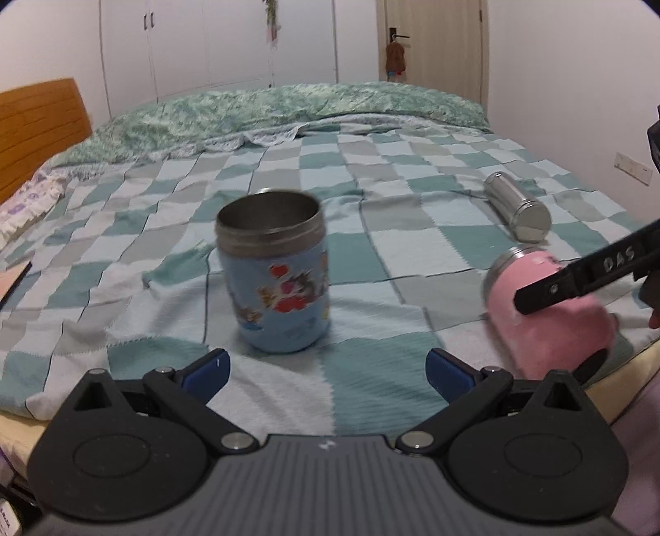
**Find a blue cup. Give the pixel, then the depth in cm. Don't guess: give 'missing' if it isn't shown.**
column 275, row 275, 19.7 cm

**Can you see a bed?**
Yes.

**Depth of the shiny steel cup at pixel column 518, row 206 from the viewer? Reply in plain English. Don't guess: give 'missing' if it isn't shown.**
36.8 cm.

